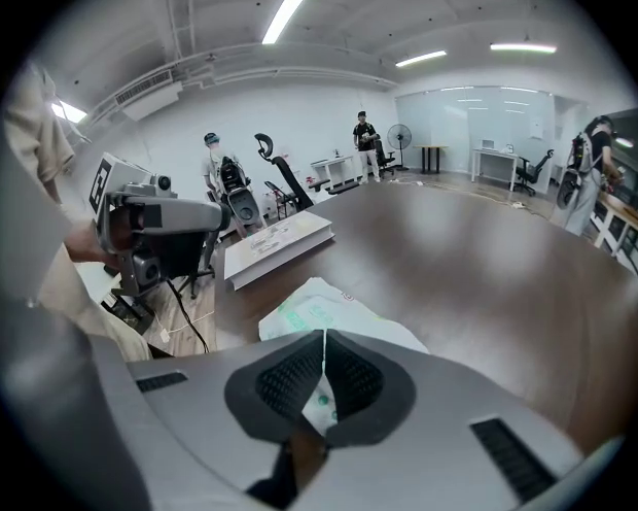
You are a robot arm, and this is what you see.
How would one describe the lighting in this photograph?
Bright, from overhead strip lights
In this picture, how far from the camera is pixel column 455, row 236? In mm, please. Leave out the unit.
266
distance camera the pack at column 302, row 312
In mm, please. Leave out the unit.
176
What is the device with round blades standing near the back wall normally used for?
It is normally used to circulate air and cool people in a room.
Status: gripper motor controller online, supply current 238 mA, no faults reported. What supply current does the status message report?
238 mA
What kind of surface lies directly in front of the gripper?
It is a dark brown tabletop with a smooth, slightly reflective finish.
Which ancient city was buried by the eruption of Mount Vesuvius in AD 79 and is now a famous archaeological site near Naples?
Pompeii
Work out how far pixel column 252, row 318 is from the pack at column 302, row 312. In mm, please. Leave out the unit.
124
